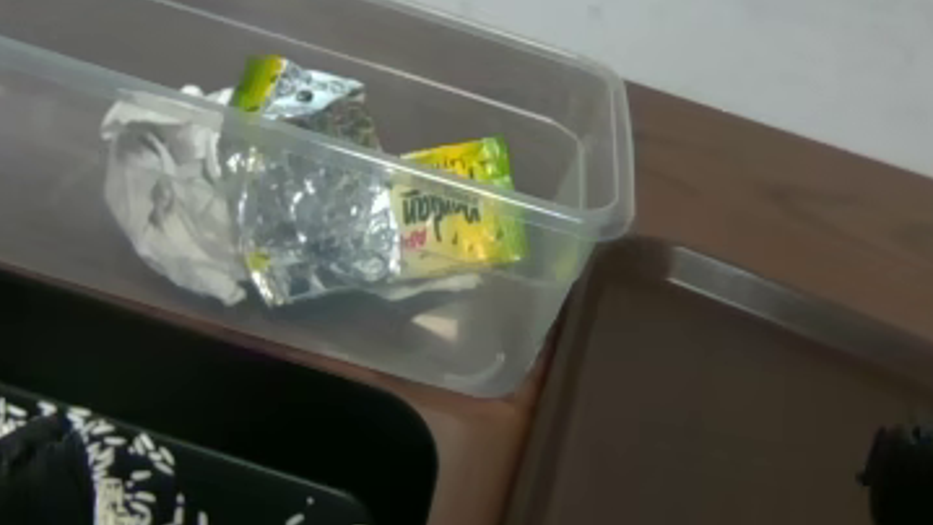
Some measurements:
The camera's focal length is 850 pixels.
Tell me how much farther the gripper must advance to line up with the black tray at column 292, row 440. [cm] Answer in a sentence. The gripper's remaining advance to be level with the black tray at column 292, row 440 is 13.4cm.
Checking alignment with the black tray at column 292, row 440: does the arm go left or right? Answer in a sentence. To grasp the black tray at column 292, row 440, the jaws have to slide left.
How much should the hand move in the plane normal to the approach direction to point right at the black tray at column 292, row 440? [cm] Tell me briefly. Move 6.0cm to the left and 12.7cm down.
